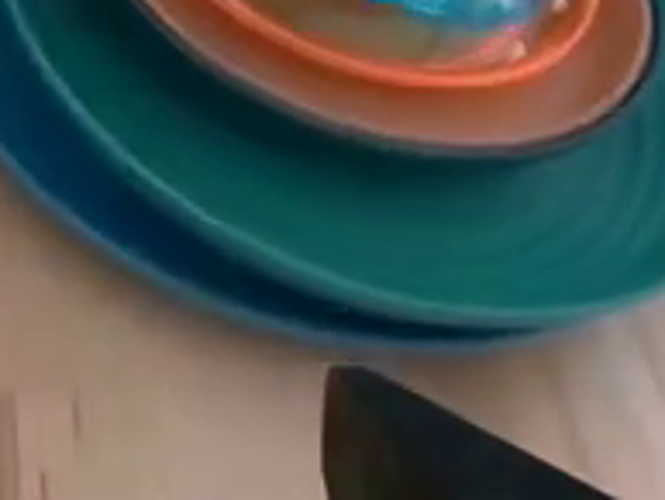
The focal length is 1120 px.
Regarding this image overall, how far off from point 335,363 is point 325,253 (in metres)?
0.034

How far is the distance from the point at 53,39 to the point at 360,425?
0.222 metres

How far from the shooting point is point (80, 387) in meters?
0.282

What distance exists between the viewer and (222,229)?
285mm

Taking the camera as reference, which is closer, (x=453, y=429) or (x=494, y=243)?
(x=453, y=429)

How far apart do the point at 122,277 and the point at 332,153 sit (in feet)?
0.244

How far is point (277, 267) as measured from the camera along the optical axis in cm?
28.9

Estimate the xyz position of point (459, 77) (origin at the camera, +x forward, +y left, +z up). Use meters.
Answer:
(0.338, -0.035, 0.050)

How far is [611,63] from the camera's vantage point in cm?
36.8

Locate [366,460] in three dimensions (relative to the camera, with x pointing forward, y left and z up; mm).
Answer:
(98, -2, -18)

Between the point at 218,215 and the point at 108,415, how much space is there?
0.059 m

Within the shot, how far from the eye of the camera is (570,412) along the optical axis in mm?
338

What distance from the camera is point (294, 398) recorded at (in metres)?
0.305

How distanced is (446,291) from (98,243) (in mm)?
94

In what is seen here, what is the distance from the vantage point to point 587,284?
1.068 feet

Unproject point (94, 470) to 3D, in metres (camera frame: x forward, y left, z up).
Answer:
(0.271, 0.059, -0.055)

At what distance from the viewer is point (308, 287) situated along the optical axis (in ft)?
0.963

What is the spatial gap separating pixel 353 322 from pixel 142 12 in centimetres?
10.3

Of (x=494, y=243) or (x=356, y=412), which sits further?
(x=494, y=243)

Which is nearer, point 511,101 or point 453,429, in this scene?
point 453,429

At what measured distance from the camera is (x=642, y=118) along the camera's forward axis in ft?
1.229
